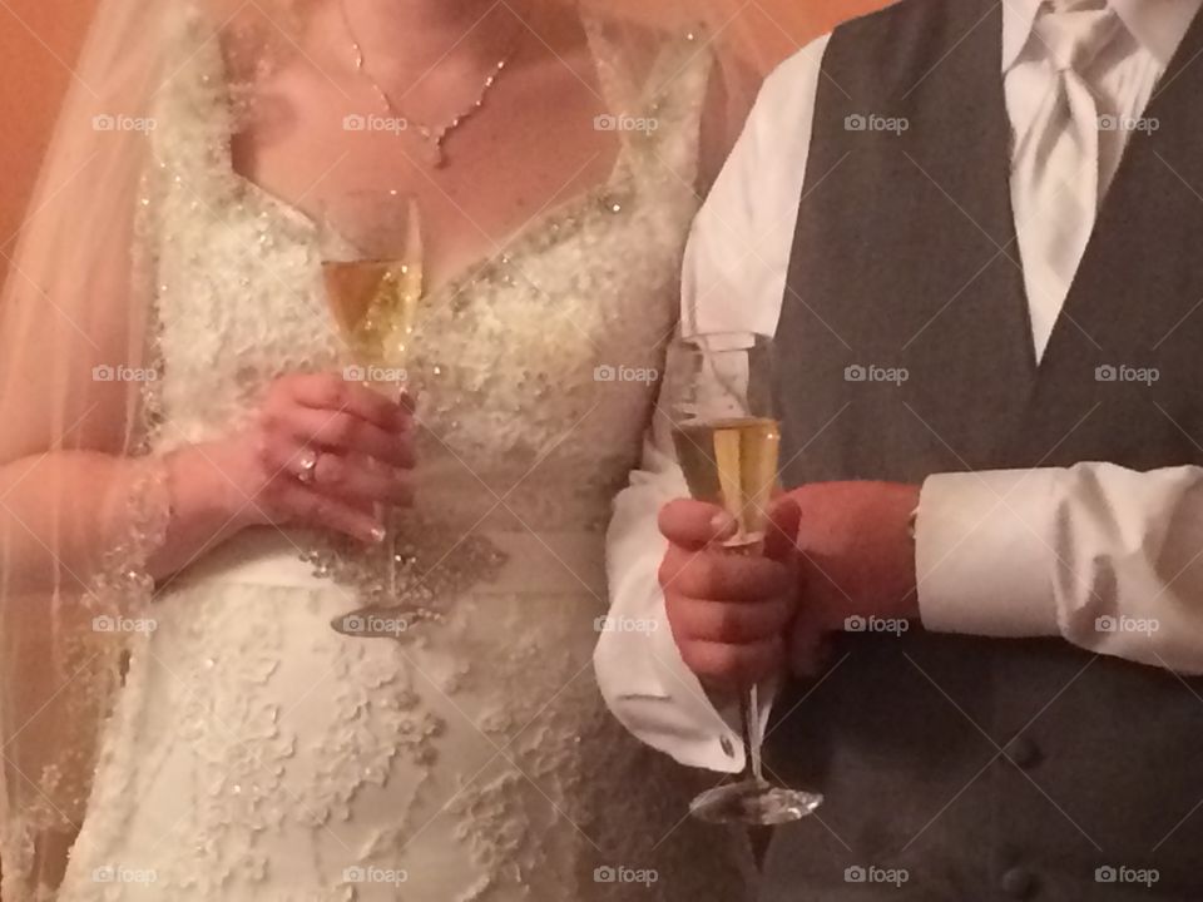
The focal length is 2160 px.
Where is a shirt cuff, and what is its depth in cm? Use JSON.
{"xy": [988, 553], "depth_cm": 104.4}
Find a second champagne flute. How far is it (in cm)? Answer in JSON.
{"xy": [743, 490], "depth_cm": 104.7}
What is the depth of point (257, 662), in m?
1.164
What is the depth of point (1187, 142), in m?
1.033
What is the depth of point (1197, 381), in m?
1.018
